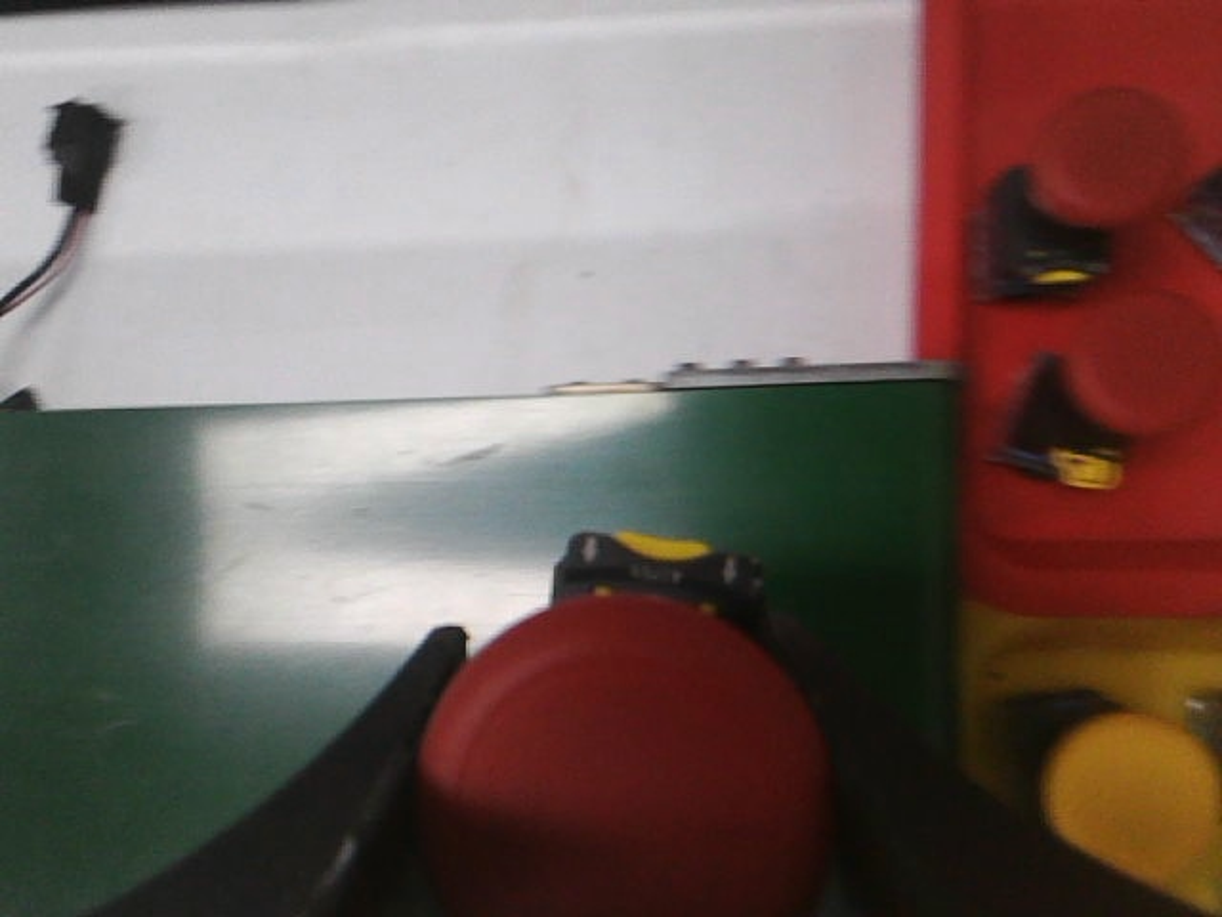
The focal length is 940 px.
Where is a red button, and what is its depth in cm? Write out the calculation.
Location: (1110, 157)
Opposite edges: (1032, 157), (1186, 157)
Size in pixels = 1186 − 1032 = 154 px
True size ≈ 3.7 cm
Depth = focal length × true size ÷ size in pixels = 940 × 3.7 ÷ 154 = 22.6 cm
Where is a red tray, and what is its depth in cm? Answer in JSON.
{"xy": [1051, 549], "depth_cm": 28.6}
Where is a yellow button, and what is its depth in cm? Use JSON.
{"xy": [1131, 791], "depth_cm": 21.7}
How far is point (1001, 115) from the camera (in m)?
0.322
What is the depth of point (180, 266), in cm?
35.9
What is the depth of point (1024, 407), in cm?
27.7
